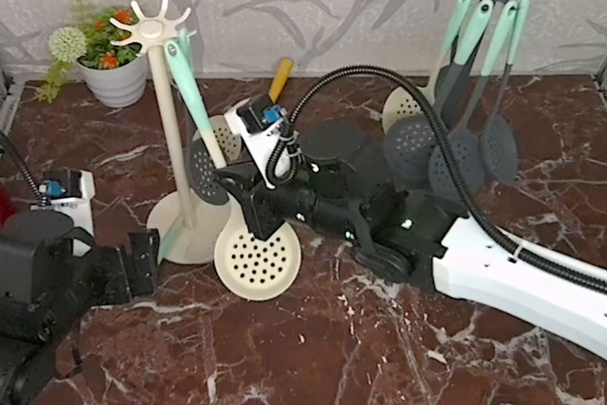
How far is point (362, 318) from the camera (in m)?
0.922
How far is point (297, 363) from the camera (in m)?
0.883
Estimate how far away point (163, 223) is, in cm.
102.0
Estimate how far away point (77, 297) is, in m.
0.596
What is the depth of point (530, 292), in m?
0.499
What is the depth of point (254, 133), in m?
0.640
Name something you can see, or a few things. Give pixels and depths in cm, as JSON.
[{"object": "potted artificial plant", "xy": [112, 74], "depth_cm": 109.0}]
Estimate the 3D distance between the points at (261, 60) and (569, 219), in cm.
61.1
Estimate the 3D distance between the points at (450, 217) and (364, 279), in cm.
42.5
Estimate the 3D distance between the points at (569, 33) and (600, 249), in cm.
42.5
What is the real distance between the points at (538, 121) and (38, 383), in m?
0.964
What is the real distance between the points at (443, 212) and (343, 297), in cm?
41.4
